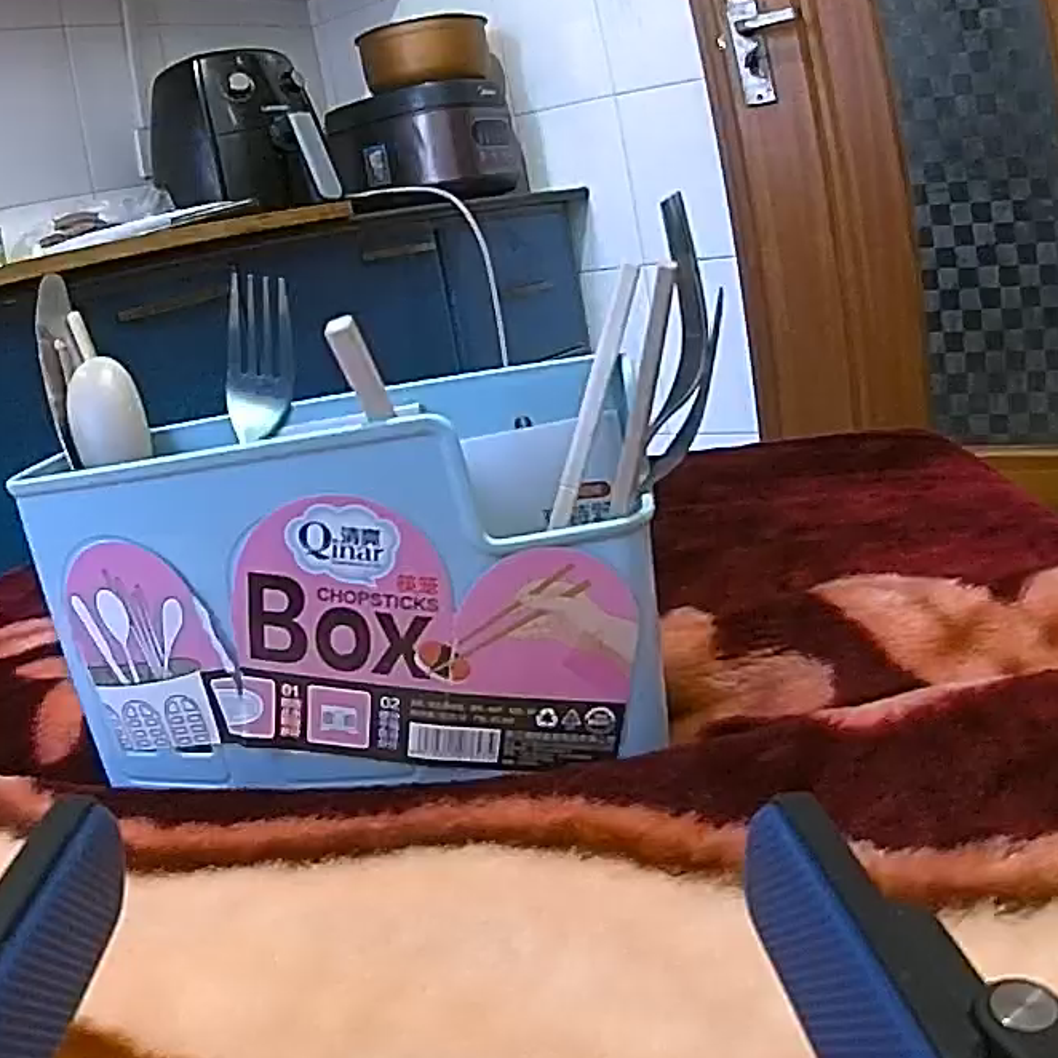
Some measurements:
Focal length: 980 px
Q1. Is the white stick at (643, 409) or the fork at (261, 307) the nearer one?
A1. the white stick

